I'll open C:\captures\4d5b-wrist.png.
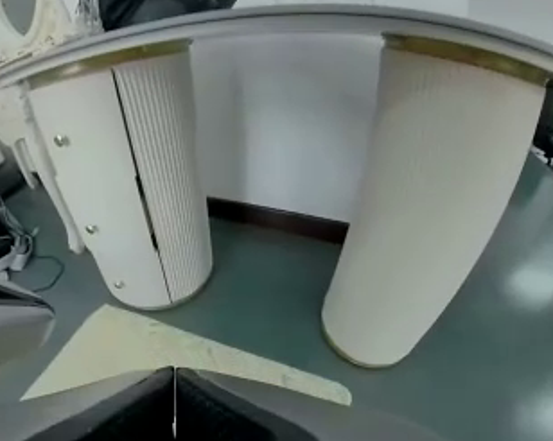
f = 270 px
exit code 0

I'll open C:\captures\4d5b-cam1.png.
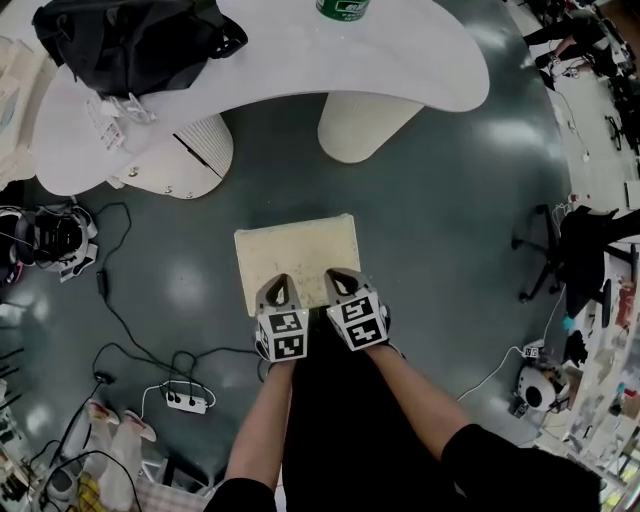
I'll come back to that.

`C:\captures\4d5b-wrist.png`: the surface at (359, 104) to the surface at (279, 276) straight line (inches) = 24.3
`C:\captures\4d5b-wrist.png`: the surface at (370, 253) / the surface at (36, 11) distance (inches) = 63.5
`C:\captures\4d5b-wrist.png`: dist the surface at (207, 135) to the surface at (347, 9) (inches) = 32.7
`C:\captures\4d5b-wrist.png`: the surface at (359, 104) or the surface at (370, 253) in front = surface at (370, 253)
